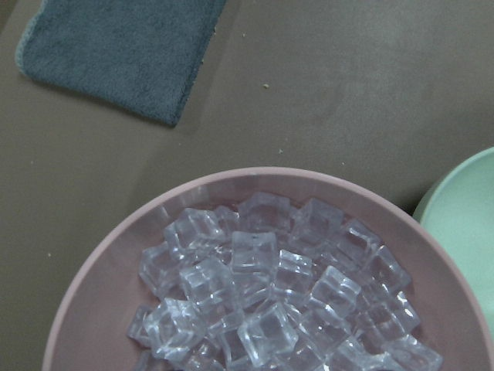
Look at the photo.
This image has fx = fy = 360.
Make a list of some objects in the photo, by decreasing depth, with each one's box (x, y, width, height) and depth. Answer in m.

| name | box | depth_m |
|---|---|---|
| blue-gray cloth | [16, 0, 209, 126] | 0.257 |
| light green bowl | [413, 148, 81, 189] | 0.246 |
| clear plastic ice cube | [273, 250, 40, 56] | 0.200 |
| clear plastic ice cube | [306, 266, 54, 52] | 0.200 |
| clear plastic ice cube | [238, 303, 60, 64] | 0.199 |
| clear plastic ice cube | [299, 308, 52, 47] | 0.199 |
| clear plastic ice cube | [231, 231, 48, 43] | 0.199 |
| clear plastic ice cube | [127, 305, 26, 43] | 0.197 |
| clear plastic ice cube | [335, 219, 48, 48] | 0.197 |
| clear plastic ice cube | [364, 245, 47, 49] | 0.197 |
| clear plastic ice cube | [238, 192, 53, 41] | 0.196 |
| clear plastic ice cube | [180, 257, 64, 79] | 0.196 |
| clear plastic ice cube | [289, 199, 54, 59] | 0.195 |
| clear plastic ice cube | [139, 242, 41, 58] | 0.193 |
| clear plastic ice cube | [144, 298, 62, 64] | 0.193 |
| clear plastic ice cube | [164, 208, 63, 56] | 0.193 |
| clear plastic ice cube | [384, 335, 59, 36] | 0.188 |
| pink bowl | [42, 167, 452, 204] | 0.171 |

